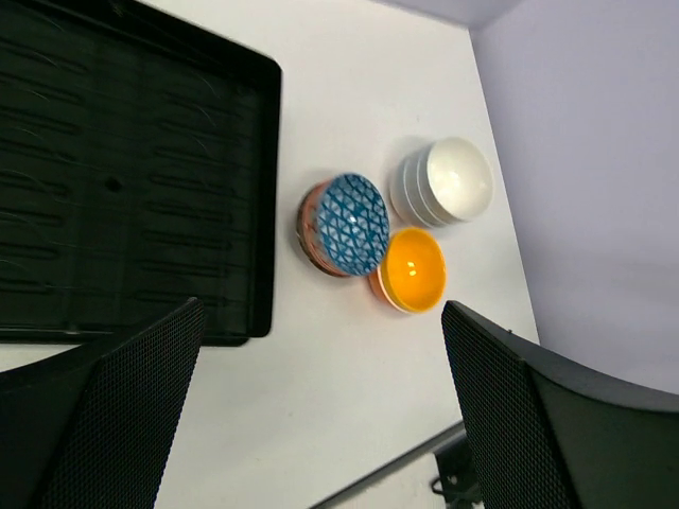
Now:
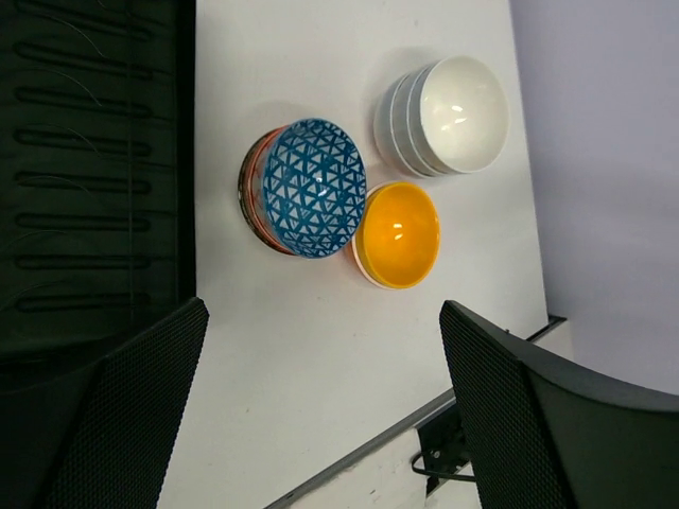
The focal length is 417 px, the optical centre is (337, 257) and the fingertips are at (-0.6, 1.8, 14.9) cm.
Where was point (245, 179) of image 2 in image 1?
[302, 215]
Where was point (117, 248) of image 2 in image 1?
[208, 261]
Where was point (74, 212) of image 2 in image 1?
[181, 232]
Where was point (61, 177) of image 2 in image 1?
[175, 207]
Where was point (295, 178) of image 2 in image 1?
[334, 221]
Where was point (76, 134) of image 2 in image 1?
[189, 178]
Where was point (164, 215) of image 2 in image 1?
[242, 238]
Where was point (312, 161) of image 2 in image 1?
[347, 208]
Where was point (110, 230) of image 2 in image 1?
[205, 247]
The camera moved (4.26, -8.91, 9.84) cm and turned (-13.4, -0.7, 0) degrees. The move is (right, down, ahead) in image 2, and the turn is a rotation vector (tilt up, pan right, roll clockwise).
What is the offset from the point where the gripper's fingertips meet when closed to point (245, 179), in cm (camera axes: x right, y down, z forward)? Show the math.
Match in image 1: (302, 215)
Lens distortion: small
Without the rotation = (302, 215) rotated by (13.4, 0.7, 0) degrees = (305, 112)
Parallax in y = 112 − 179 = -67 px
Pixels from centre = 112 − 257 = -145 px
Depth = (focal length × move down − pixels from centre × move ahead) ÷ parallax = (417 × (-8.91) − (-145) × 9.84) ÷ (-67) = (-3715.47 − (-1426.8)) ÷ (-67) = -2288.67 ÷ (-67) = 34.2 cm
Right of the camera = (x − centre x) × depth ÷ focal length = (245 − 337) × 34.2 ÷ 417 = -7.5 cm
Down from the camera = (y − centre y) × depth ÷ focal length = (179 − 257) × 34.2 ÷ 417 = -6.4 cm
Offset = (right, down, depth) − fingertips = (-7.5, -6.4, 34.2) − (-0.6, 1.8, 14.9) = (-6.9, -8.2, 19.3) cm
Would closing now pinch that exact spot? no
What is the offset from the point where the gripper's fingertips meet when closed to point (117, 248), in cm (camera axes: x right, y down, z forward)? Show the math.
Match in image 1: (208, 261)
Lens distortion: small
Without the rotation = (208, 261) rotated by (13.4, 0.7, 0) degrees = (210, 162)
Parallax in x = 210 − 117 = 93 px
Pixels from centre = 210 − 337 = -127 px
Depth = (focal length × move right − pixels from centre × move ahead) ÷ parallax = (417 × 4.26 − (-127) × 9.84) ÷ 93 = (1776.42 − (-1249.68)) ÷ 93 = 3026.1 ÷ 93 = 32.5 cm
Right of the camera ≈ -17.3 cm
Down from the camera ≈ -0.7 cm
Offset = (right, down, depth) − fingertips = (-17.3, -0.7, 32.5) − (-0.6, 1.8, 14.9) = (-16.7, -2.5, 17.6) cm
Would closing now pinch that exact spot? no
